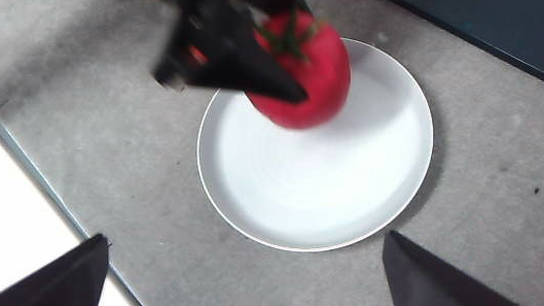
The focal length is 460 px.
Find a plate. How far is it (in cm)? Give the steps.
Pixel: (340, 178)
Endpoints: (210, 199), (429, 107)
Span in the image = √((429 - 210)² + (199 - 107)²) = 238 px
Real span ≈ 18.2 cm
Depth = focal length × real span / span in the image = 460 × 18.2 / 238 = 35.2 cm
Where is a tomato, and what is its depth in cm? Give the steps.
Pixel: (312, 74)
Endpoints: (293, 129), (309, 13)
Span in the image = √((309 - 293)² + (129 - 13)²) = 117 px
Real span ≈ 8.1 cm
Depth = focal length × real span / span in the image = 460 × 8.1 / 117 = 31.8 cm
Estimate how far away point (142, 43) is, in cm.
48.7
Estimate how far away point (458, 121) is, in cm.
35.5
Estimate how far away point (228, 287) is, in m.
0.353
